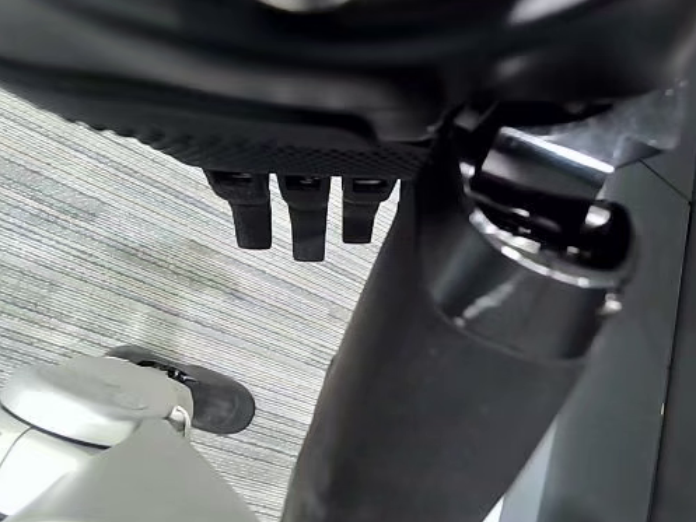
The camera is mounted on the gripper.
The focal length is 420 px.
- nearer item, the point at (577,146) vs the point at (146,505): The point at (577,146).
- the point at (109,452) distance from lens: 189 millimetres.
- distance camera to the point at (671,220): 658 millimetres.
- farther from lens, the point at (350,430) or the point at (109,157): The point at (109,157).
- the point at (632,346) distance from viewpoint: 603 millimetres.
- Euclidean distance the point at (350,430) to the point at (671,220): 780 millimetres.
- Euclidean distance the point at (632,346) to the point at (577,146): 675 millimetres.
